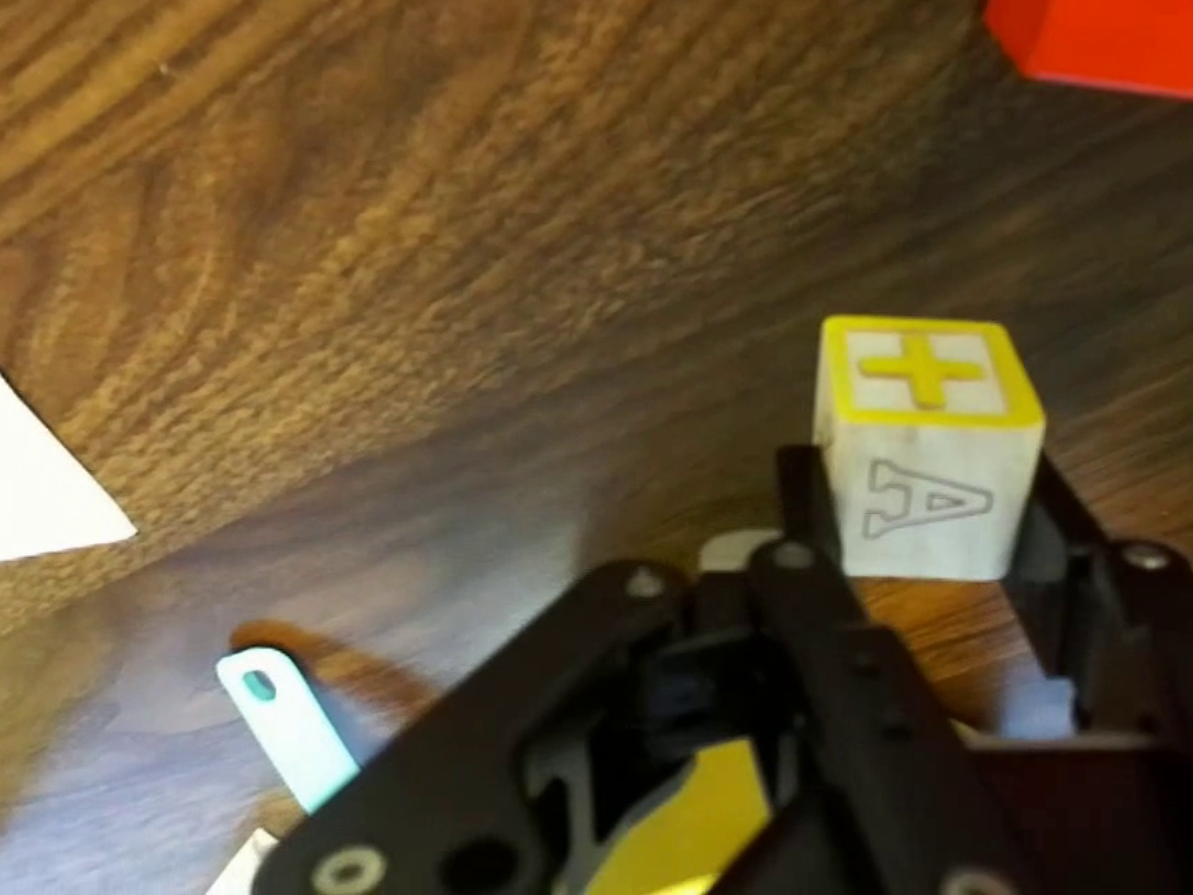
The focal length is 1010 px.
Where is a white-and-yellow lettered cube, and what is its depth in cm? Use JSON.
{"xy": [927, 404], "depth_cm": 14.4}
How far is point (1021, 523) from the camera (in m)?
0.151
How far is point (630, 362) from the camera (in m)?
0.219
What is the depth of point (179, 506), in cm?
24.0
